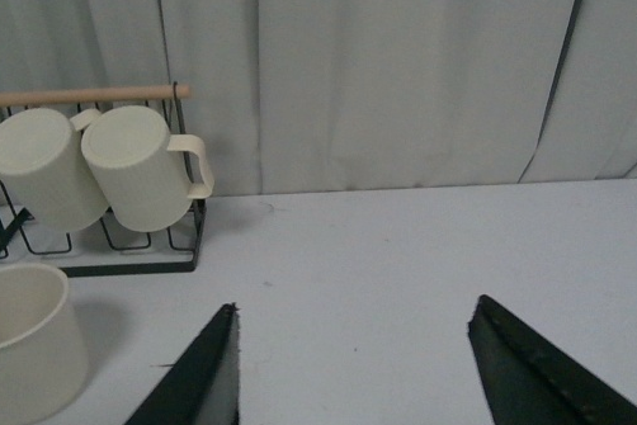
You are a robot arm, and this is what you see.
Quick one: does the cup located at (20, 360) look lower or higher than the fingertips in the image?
lower
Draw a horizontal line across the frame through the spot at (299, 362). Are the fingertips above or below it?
above
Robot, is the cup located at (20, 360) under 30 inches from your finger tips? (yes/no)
yes
